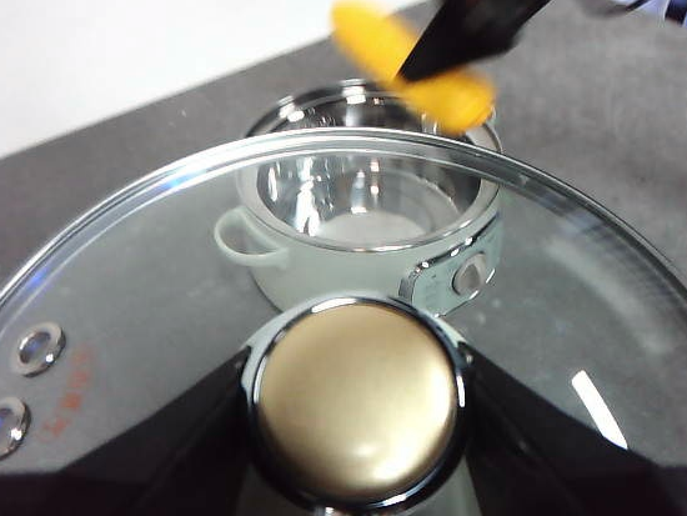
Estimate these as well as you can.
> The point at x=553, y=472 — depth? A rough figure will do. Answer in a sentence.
The point at x=553, y=472 is at a depth of 3 inches.
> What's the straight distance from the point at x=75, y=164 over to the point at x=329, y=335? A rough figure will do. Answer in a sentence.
As the crow flies, the point at x=75, y=164 to the point at x=329, y=335 is 28 inches.
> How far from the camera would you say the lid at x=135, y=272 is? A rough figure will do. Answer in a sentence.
From the viewpoint of this photo, the lid at x=135, y=272 is 8 inches away.
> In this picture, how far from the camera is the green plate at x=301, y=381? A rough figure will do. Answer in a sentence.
I'd need a view that shows the green plate, and this one doesn't.
